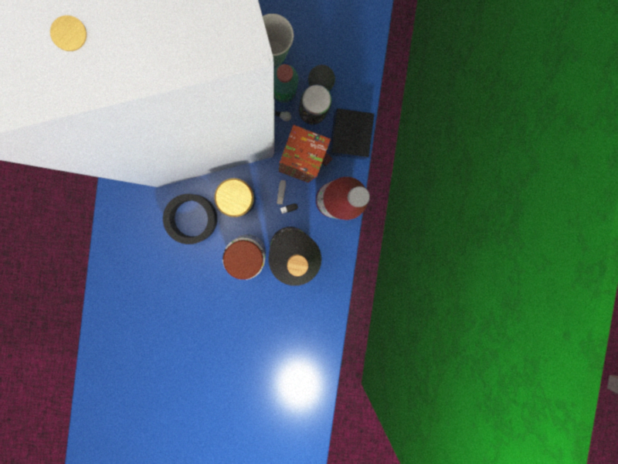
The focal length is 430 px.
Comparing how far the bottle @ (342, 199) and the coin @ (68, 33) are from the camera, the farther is the bottle.
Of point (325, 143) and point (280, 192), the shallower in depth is point (325, 143).
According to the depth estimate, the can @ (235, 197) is 0.820 metres from the camera.
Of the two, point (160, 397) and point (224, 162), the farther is point (160, 397).
